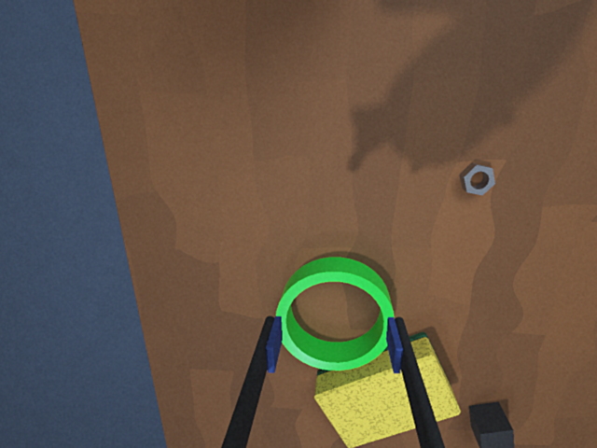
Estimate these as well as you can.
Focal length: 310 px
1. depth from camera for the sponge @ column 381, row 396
roughly 251 mm
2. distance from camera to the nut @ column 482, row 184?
roughly 206 mm
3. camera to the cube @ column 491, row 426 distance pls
roughly 257 mm
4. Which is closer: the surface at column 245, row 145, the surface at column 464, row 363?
the surface at column 245, row 145
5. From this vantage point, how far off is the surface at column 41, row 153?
roughly 984 mm
